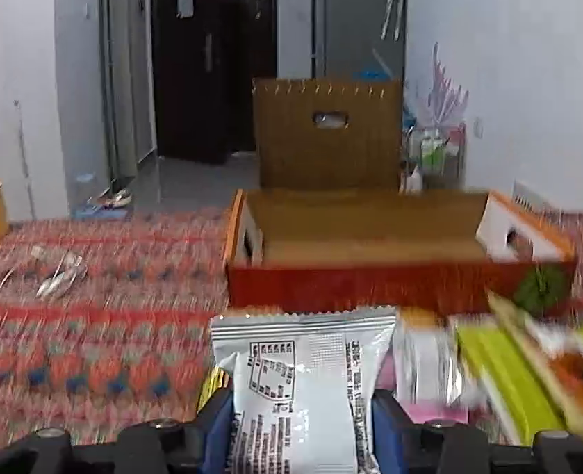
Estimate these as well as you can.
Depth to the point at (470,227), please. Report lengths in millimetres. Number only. 660
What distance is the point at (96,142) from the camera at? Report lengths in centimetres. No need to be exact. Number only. 326
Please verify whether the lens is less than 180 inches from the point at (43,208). Yes.
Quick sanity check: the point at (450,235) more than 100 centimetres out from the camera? No.
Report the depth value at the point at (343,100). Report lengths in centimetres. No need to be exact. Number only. 133
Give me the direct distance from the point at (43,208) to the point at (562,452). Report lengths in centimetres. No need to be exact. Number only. 307
